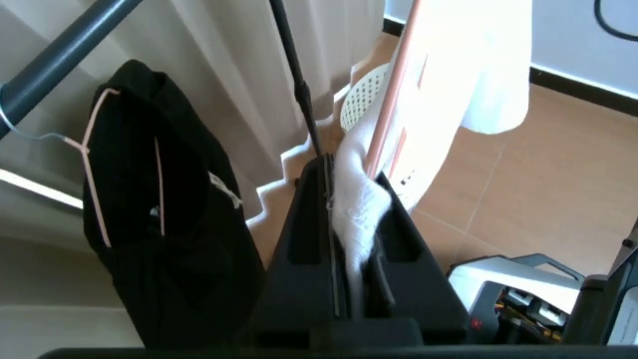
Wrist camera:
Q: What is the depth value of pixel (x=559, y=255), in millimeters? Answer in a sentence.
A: Pixel (x=559, y=255) sits 1181 millimeters from the camera.
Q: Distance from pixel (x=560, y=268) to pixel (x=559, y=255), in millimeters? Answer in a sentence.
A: The distance of pixel (x=559, y=255) from pixel (x=560, y=268) is about 262 millimeters.
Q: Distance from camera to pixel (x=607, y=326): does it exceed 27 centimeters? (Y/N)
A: Y
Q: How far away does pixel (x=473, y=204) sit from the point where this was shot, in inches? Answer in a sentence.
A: The z-distance from the camera to pixel (x=473, y=204) is 51.7 inches.
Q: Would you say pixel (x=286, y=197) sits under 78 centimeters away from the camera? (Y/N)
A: N
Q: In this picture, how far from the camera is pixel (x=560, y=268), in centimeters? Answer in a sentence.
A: Pixel (x=560, y=268) sits 97.1 centimeters from the camera.
